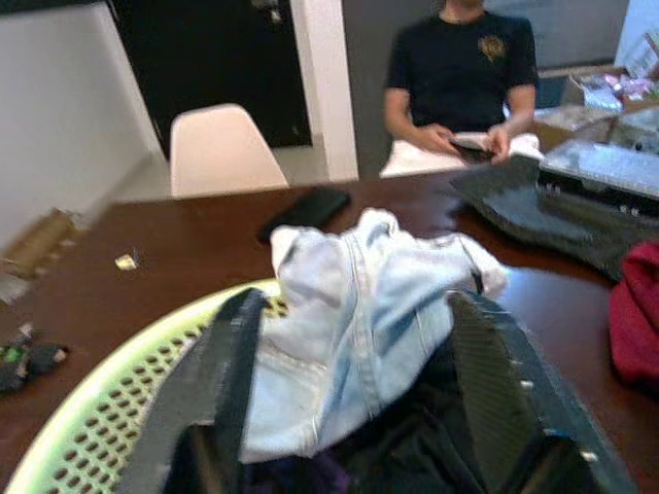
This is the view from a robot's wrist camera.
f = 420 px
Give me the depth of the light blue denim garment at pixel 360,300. 302 mm.
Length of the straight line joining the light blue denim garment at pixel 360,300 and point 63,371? 335 mm.
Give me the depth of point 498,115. 1254 mm.
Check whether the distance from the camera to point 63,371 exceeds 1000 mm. No.
